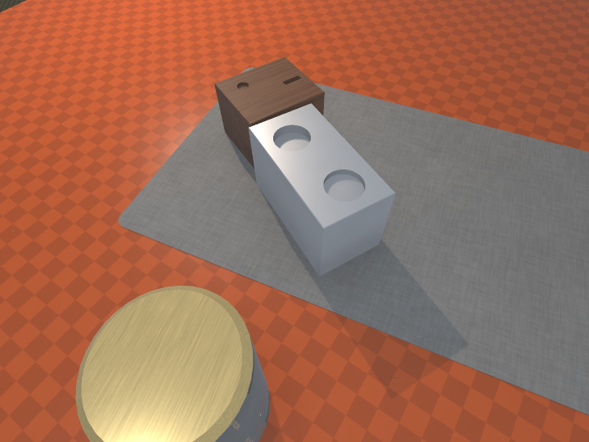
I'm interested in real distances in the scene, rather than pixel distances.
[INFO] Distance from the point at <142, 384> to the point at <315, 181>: 165mm
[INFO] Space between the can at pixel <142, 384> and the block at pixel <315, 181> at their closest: 81mm
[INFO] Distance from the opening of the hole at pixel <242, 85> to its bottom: 3mm
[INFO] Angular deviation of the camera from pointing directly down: 35°
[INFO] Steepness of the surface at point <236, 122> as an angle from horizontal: 90°
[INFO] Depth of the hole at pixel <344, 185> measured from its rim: 5mm
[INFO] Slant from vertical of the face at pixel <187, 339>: 90°
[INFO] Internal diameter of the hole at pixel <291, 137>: 29mm
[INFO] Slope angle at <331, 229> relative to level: 89°
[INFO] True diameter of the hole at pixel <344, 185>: 29mm
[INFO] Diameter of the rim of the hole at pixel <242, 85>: 11mm
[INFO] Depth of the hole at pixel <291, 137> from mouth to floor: 8mm
